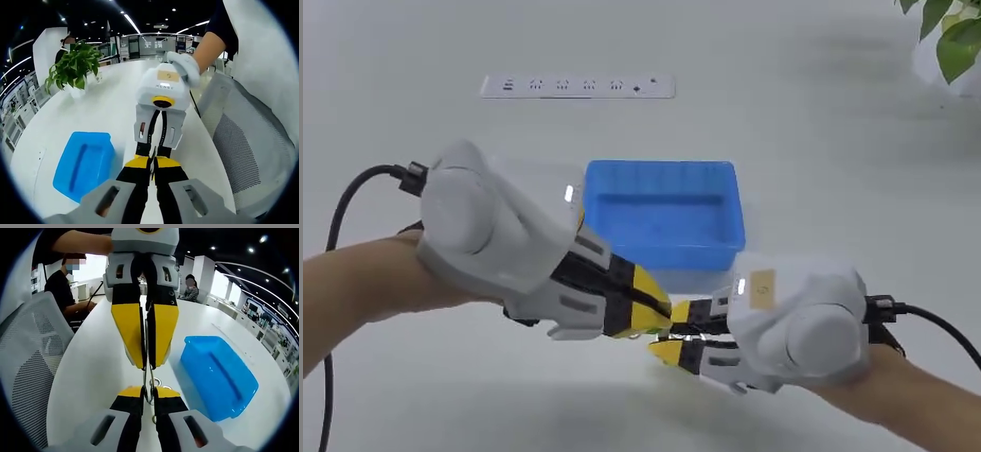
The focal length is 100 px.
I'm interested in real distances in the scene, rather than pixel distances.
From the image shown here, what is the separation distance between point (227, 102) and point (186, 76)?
0.225 meters

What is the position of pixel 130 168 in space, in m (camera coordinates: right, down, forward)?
(-0.019, 0.051, 0.077)

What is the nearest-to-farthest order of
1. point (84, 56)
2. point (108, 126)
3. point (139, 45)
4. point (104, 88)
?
point (108, 126), point (84, 56), point (104, 88), point (139, 45)

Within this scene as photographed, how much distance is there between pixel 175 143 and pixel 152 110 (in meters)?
0.065

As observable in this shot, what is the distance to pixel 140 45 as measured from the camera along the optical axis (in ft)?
15.676

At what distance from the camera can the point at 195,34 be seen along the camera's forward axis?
4.376m

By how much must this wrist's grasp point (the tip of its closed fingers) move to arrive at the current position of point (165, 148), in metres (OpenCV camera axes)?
(0.018, -0.001, 0.033)

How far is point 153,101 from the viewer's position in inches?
4.62

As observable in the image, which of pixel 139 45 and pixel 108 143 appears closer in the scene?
pixel 108 143

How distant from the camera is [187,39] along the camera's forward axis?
462.2 cm

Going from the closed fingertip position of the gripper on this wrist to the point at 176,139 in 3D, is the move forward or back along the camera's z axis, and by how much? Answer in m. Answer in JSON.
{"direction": "forward", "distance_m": 0.036}

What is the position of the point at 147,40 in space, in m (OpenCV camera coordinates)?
(-0.266, -4.175, 4.623)

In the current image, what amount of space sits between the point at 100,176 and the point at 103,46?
6.319m

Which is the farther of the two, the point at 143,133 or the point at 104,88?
the point at 104,88

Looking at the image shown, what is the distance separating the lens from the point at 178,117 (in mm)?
157

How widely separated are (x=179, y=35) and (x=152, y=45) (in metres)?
1.852

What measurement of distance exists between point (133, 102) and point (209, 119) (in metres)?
0.301

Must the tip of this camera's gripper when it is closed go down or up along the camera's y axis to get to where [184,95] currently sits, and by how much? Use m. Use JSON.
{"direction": "up", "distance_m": 0.078}

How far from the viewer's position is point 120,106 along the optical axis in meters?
0.385

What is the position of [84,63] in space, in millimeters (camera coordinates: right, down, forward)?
(-355, -259, 384)

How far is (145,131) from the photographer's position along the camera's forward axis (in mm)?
158

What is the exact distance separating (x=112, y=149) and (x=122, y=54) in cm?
611.0

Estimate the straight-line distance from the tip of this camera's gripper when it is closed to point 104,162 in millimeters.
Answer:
116

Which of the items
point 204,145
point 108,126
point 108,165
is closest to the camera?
point 108,165

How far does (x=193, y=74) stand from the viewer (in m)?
0.106

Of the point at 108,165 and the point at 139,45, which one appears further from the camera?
the point at 139,45

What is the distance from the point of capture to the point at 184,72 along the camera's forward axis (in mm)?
111
